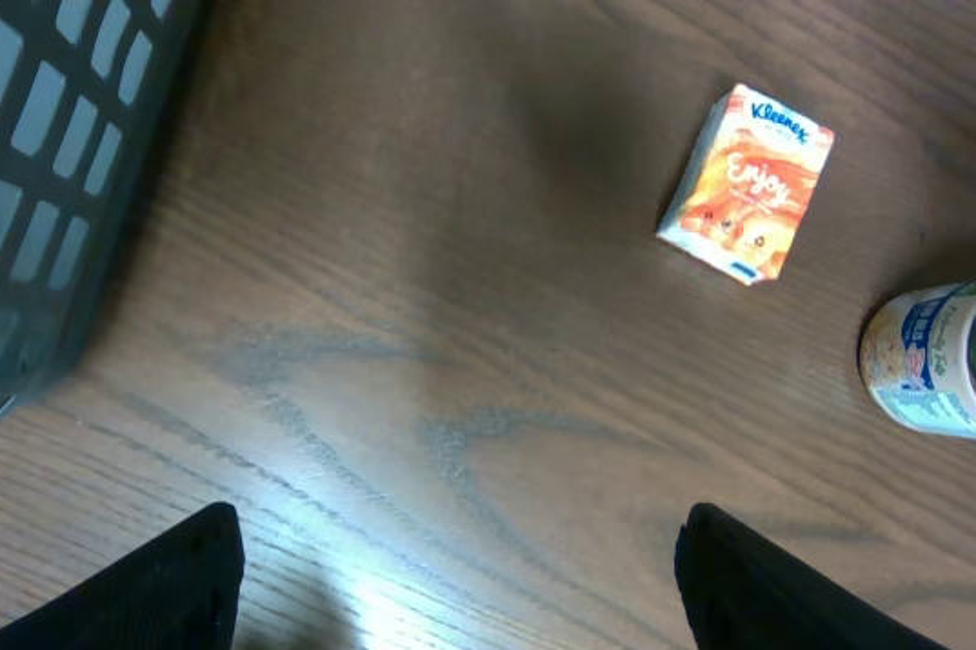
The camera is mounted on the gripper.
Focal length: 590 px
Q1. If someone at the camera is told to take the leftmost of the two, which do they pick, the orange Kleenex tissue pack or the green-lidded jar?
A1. The orange Kleenex tissue pack.

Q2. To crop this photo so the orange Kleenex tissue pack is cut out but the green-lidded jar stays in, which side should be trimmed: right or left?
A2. Left.

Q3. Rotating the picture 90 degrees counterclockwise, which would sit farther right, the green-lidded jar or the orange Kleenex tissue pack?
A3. The green-lidded jar.

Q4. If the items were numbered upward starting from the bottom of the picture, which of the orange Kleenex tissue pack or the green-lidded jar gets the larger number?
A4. The orange Kleenex tissue pack.

